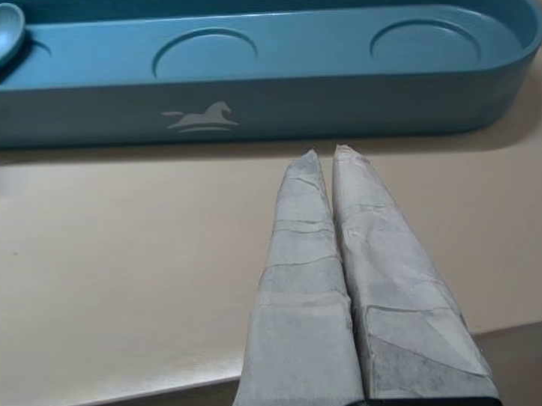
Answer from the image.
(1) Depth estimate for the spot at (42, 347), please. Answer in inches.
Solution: About 9.0 in
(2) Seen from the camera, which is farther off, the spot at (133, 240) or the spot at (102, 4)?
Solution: The spot at (102, 4)
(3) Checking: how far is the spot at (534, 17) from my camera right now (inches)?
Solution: About 10.9 in
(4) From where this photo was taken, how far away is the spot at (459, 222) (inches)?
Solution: About 9.8 in
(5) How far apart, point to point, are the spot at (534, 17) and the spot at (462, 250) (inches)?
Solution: About 6.0 in
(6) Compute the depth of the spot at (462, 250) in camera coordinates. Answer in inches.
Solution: About 9.4 in
